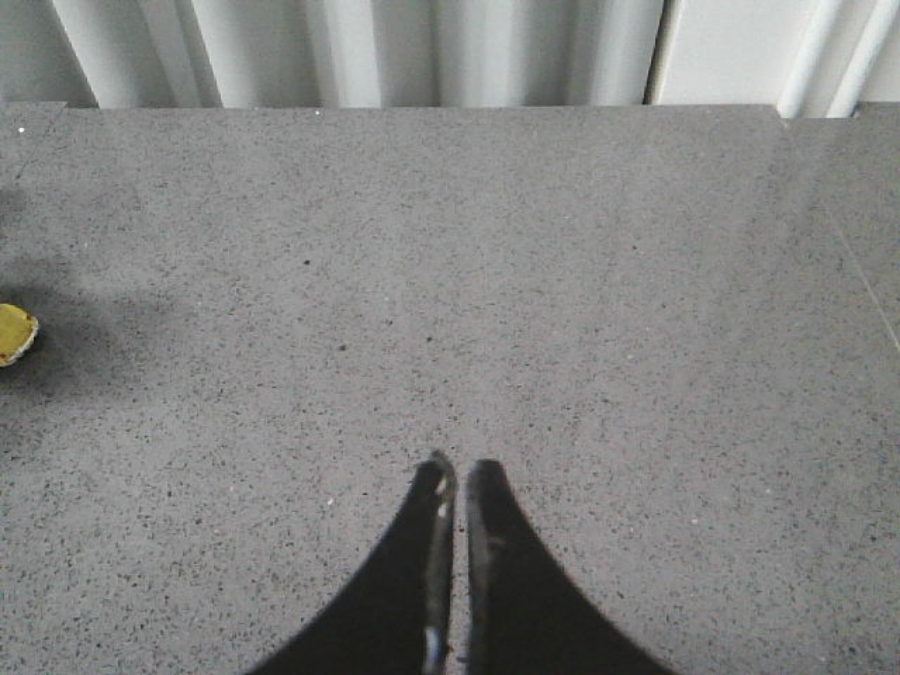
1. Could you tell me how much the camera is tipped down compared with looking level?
About 51°.
